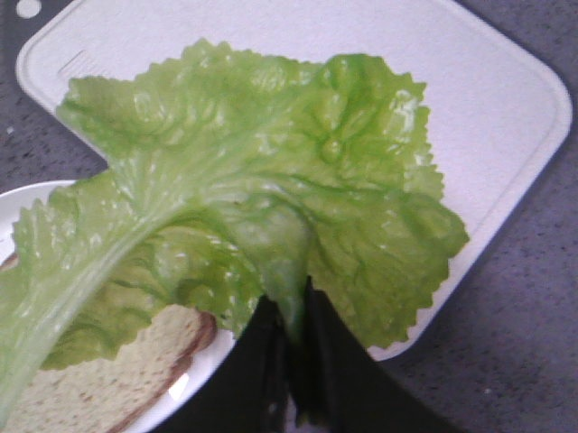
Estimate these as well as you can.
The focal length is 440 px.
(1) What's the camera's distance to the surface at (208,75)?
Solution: 15.1 cm
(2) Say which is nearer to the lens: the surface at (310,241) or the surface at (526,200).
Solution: the surface at (310,241)
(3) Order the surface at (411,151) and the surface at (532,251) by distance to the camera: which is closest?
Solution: the surface at (411,151)
